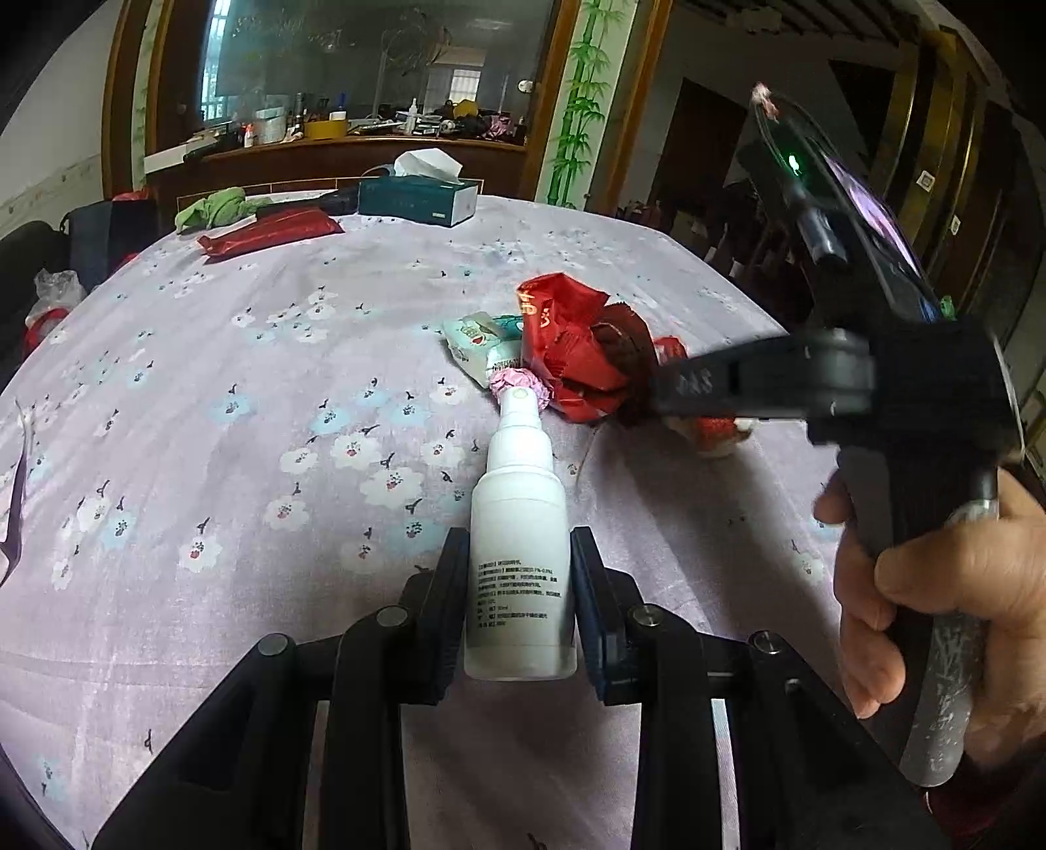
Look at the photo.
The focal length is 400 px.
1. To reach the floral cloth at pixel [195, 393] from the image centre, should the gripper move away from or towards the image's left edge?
Towards
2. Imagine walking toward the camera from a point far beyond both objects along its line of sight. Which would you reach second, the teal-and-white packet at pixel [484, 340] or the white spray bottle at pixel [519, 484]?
The white spray bottle
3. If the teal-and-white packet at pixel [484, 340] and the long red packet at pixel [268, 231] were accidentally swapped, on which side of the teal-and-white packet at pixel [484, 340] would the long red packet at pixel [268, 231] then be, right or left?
Right
